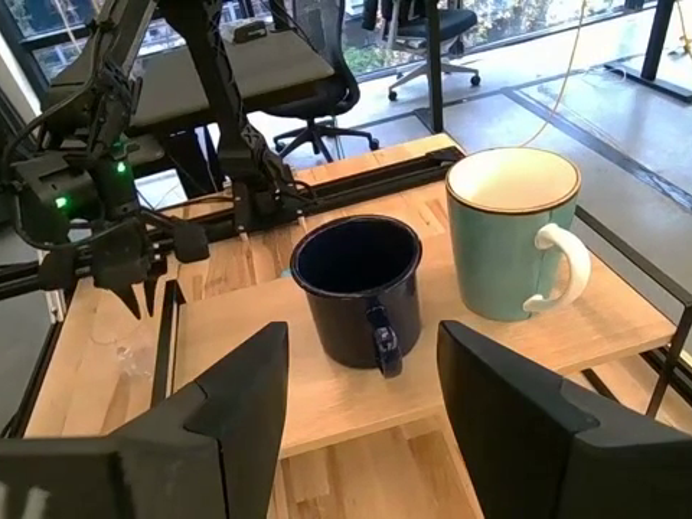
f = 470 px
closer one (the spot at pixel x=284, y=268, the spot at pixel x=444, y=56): the spot at pixel x=284, y=268
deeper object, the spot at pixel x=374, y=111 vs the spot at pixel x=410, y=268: the spot at pixel x=374, y=111
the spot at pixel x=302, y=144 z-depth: 10.4 feet
